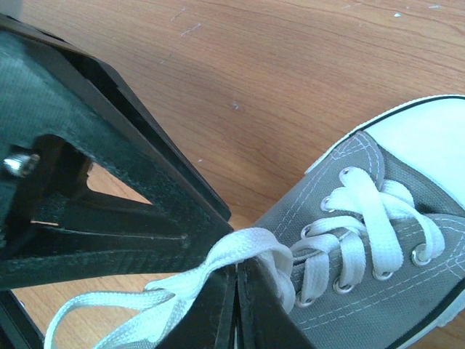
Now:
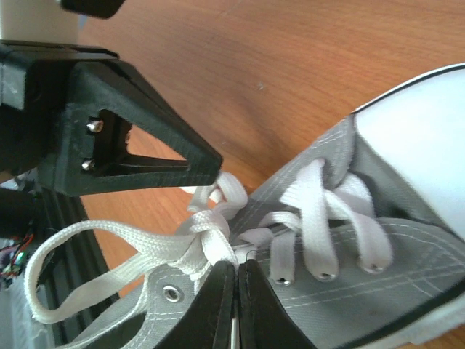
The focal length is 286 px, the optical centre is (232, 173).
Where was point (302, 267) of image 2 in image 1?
[369, 268]
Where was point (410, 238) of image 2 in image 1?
[450, 229]
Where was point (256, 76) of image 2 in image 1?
[229, 96]
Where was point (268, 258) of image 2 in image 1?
[338, 264]
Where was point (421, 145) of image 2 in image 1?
[436, 154]
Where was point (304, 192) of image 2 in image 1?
[360, 196]
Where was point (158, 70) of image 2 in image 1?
hidden
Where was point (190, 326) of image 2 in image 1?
on the gripper
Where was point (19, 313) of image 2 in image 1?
out of view
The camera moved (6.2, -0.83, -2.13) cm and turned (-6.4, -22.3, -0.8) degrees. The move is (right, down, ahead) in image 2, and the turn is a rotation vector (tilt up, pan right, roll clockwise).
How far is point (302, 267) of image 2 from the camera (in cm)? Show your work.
In image 1: (369, 268)
Lens distortion: small
Corrected for the turn = (369, 268) rotated by (6.4, 22.3, 0.8) degrees = (536, 262)
Disparity in x = 536 - 302 = 234 px
Pixels from centre = 536 - 232 = 304 px
Depth = (focal length × move right - pixels from centre × move ahead) / disparity = (286 × 6.2 - 304 × (-2.13)) / 234 = (1773.2 - (-647.52)) / 234 = 2420.72 / 234 = 10.3 cm
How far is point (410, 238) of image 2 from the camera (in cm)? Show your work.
In image 1: (450, 229)
Lens distortion: small
Corrected for the turn = (450, 229) rotated by (6.4, 22.3, 0.8) degrees = (708, 224)
Disparity in x = 708 - 410 = 298 px
Pixels from centre = 708 - 232 = 476 px
Depth = (focal length × move right - pixels from centre × move ahead) / disparity = (286 × 6.2 - 476 × (-2.13)) / 298 = (1773.2 - (-1013.88)) / 298 = 2787.08 / 298 = 9.4 cm
